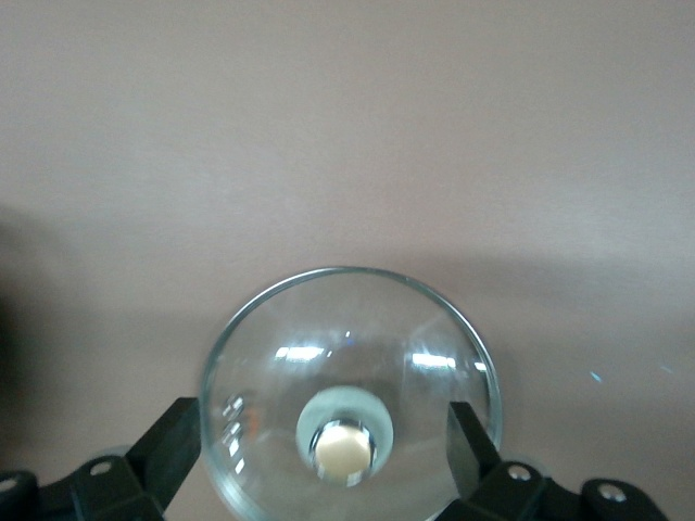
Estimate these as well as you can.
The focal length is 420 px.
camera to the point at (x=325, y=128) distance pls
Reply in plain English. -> Approximately 12.8 inches.
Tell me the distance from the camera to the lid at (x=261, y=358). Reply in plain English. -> I'd estimate 13.4 inches.
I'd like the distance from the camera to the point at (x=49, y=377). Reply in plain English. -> Roughly 13.6 inches.
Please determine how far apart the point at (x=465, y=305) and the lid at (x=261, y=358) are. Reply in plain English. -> It comes to 6.7 inches.
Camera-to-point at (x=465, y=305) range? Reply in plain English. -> About 13.1 inches from the camera.
